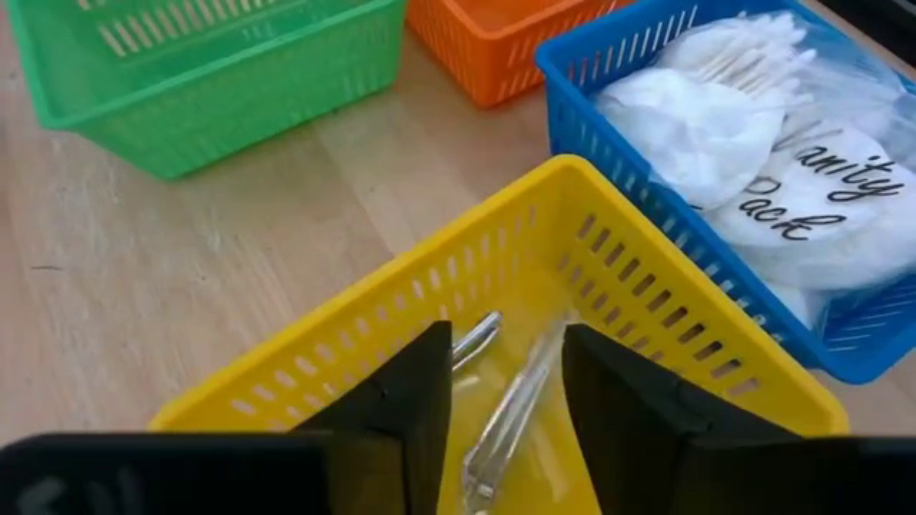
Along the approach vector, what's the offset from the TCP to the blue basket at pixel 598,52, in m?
Still 0.114 m.

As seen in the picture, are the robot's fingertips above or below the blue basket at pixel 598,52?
The robot's fingertips appear below the blue basket at pixel 598,52 in the picture.

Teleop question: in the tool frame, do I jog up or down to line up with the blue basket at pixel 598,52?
Move up.

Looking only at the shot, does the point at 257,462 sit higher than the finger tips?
No.

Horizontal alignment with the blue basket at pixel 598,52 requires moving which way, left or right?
I'm going with right.

